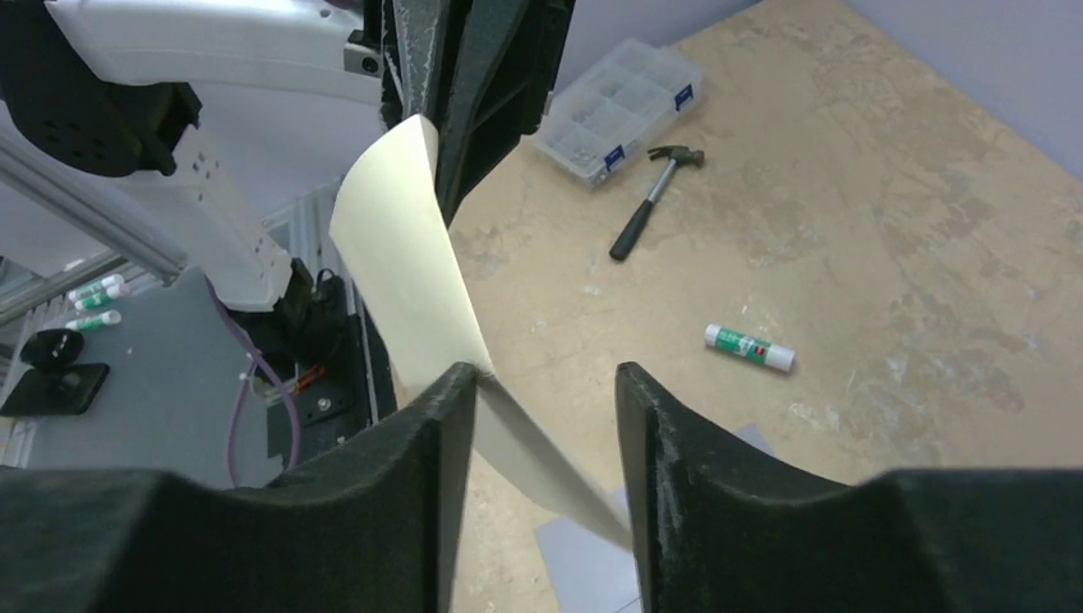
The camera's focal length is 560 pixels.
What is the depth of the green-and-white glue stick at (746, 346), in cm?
48.6
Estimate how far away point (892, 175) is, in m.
0.57
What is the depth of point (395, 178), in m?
0.15
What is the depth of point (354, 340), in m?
0.67
